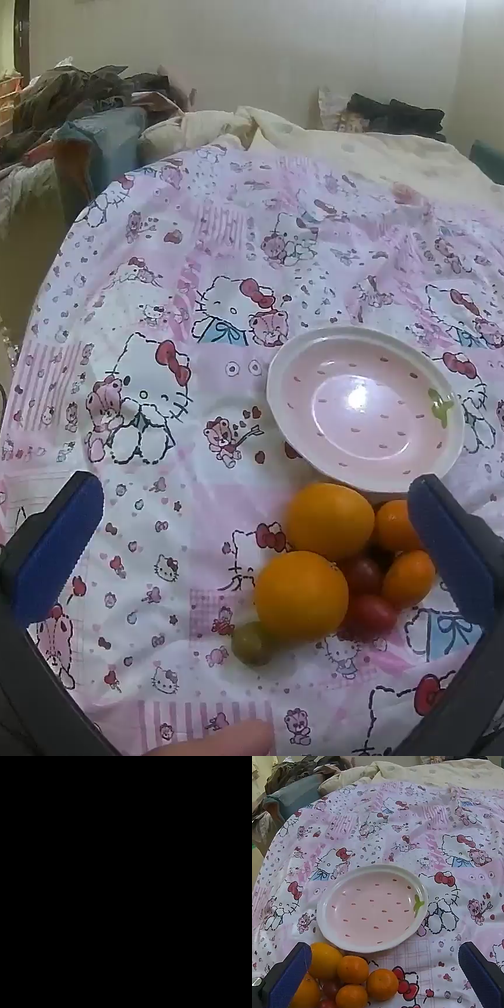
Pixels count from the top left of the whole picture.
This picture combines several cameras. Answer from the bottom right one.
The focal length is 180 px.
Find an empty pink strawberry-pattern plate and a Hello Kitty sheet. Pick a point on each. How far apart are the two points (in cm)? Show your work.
Empty pink strawberry-pattern plate: pixel (373, 907), depth ~ 33.5 cm
Hello Kitty sheet: pixel (494, 851), depth ~ 35.0 cm
Offset in the image plane ~ 29.9 cm
Depth offset = 35.0 - 33.5 = 1.5 cm
Straight-line distance = sqrt(offset in the image plane**2 + depth offset**2) = sqrt(29.9**2 + 1.5**2) = 29.9 cm
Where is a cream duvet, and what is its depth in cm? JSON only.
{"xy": [464, 775], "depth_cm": 88.5}
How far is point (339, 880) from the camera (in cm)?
36.5
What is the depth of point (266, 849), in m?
0.765
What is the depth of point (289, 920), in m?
0.320
